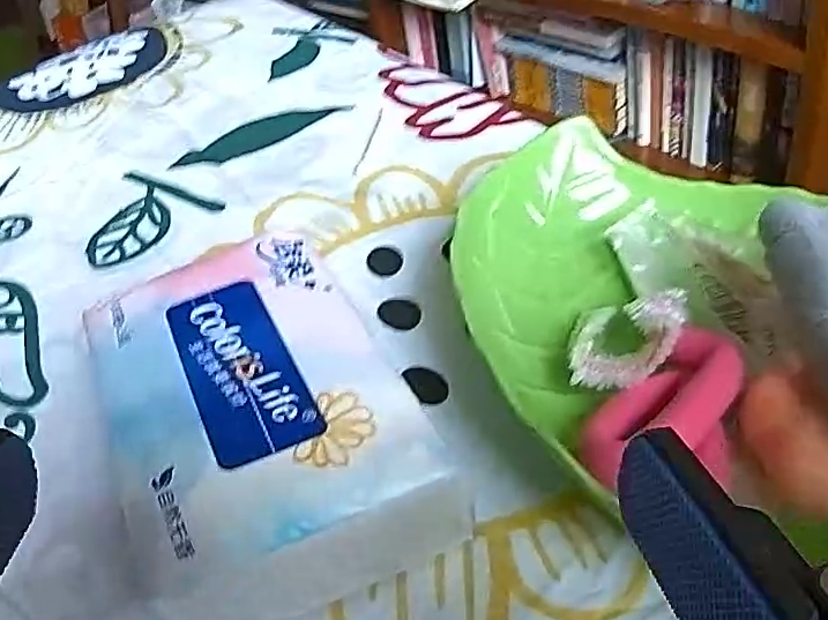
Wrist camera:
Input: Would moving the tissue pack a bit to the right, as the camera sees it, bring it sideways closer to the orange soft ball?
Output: Yes
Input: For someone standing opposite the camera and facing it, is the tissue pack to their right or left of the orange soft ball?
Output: Right
